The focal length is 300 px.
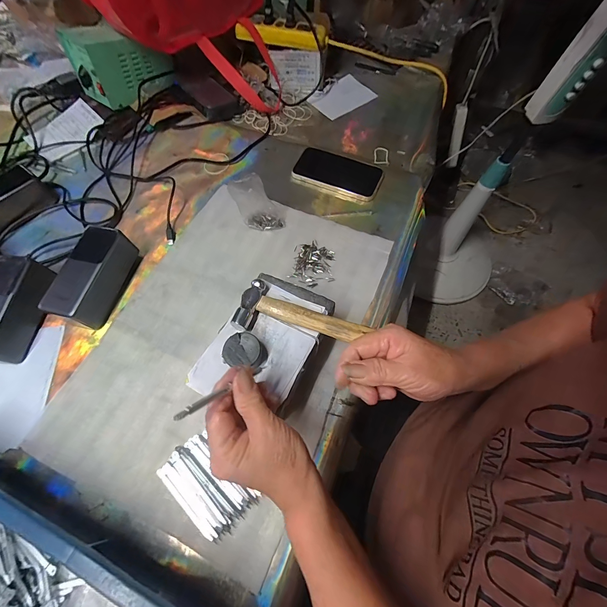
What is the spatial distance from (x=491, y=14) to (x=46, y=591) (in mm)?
1202

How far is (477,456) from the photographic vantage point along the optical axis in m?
0.25

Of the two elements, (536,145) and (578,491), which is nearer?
(578,491)

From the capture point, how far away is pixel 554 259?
3.285ft

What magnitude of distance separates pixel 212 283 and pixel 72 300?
0.540ft

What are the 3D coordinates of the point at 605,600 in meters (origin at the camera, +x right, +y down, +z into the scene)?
(0.143, 0.140, 0.142)

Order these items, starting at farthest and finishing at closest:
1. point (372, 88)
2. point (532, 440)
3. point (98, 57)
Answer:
point (372, 88), point (98, 57), point (532, 440)

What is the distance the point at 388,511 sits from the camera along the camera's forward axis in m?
0.33

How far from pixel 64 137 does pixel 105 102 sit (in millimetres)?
99

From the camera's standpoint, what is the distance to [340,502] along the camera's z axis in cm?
41.9

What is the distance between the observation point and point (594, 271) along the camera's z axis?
0.94 metres

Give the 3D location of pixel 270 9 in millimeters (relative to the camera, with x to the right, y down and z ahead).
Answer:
(-60, -538, 550)

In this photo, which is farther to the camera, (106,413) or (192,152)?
(192,152)

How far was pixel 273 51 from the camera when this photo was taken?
0.58m

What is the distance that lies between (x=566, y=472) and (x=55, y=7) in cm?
111.5

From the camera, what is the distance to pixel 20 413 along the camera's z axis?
0.35 meters

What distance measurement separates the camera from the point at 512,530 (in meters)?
0.19

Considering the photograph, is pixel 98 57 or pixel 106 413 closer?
pixel 106 413

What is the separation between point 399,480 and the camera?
0.33 meters

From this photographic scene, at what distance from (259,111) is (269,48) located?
0.12 metres

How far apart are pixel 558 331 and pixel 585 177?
48.77 inches

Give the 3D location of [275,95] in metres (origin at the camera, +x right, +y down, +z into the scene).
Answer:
(-0.057, -0.431, 0.623)

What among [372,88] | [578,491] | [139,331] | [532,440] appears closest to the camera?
[578,491]
